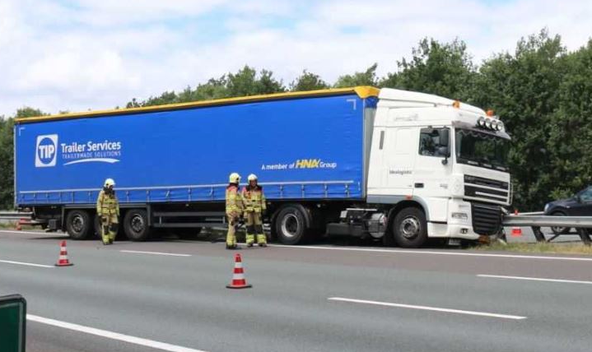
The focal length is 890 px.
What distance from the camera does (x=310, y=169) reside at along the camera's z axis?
824 inches

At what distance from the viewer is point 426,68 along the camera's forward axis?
5763 centimetres

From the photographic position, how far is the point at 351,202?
20968mm

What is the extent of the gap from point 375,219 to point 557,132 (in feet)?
91.4

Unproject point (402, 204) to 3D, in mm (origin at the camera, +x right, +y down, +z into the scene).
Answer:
(2383, 636, 20035)

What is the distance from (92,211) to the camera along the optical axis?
26095 mm

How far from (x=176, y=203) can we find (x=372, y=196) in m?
6.25

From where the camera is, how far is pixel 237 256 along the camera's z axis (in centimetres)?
1243

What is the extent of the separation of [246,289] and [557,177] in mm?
37003

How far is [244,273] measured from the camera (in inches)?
565

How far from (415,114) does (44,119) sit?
42.4ft

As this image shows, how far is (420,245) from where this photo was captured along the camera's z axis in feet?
64.1

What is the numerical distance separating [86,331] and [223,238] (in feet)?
54.2

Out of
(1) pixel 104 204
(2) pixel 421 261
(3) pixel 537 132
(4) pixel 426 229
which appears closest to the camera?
(2) pixel 421 261

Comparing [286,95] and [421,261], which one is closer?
[421,261]

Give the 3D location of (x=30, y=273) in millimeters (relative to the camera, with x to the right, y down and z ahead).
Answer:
(-4484, 1643, 15069)

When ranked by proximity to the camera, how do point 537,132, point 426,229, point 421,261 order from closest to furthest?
point 421,261
point 426,229
point 537,132

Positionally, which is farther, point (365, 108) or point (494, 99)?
point (494, 99)

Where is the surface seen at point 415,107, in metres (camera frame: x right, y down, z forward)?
(2.68, -1.55, 19.98)

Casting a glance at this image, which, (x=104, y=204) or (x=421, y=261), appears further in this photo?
(x=104, y=204)

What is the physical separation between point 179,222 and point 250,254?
5998 mm

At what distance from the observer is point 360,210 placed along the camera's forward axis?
20.6 metres

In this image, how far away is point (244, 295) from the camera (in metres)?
11.5
